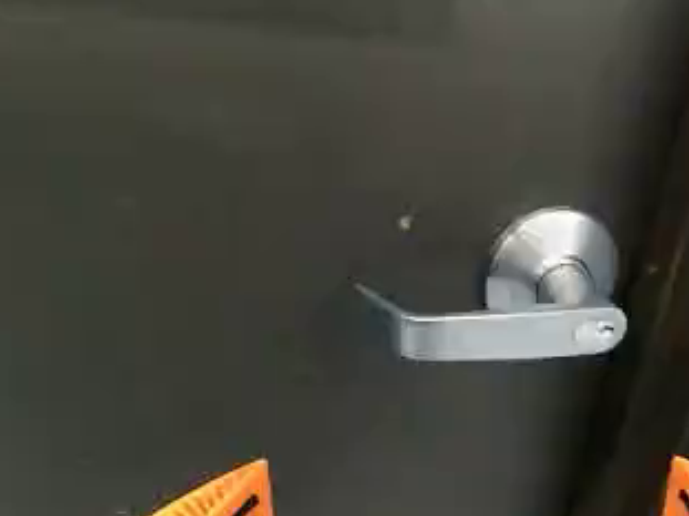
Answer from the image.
1. Guess how far the shut door @ (60, 242) is from the lens.
11.6 in
2. Guess how far the metal handle @ (479, 339) is from the lens.
9.9 in
3. Guess how far the spot at pixel (273, 258) is from the lens.
11.9 in
4. Guess how far the spot at pixel (23, 384) is from the lens.
12.5 in
5. Guess how far the spot at pixel (375, 164) is from the lens.
11.4 in
6. Guess how far the spot at pixel (116, 406) is from the lens.
12.8 in
7. What's the z-distance of the spot at pixel (125, 105) from the camera?
10.9 in
